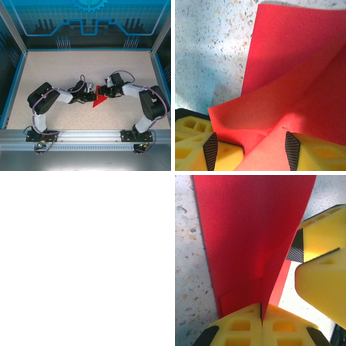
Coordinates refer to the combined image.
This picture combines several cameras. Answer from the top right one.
[INFO] the sheet @ (295,89) lateral position vs fingertips: right: 3.0 cm
[INFO] measured depth of the sheet @ (295,89): 9.5 cm
[INFO] the sheet @ (295,89) vertical alignment error from the tool axis, hand camera: up: 2.9 cm
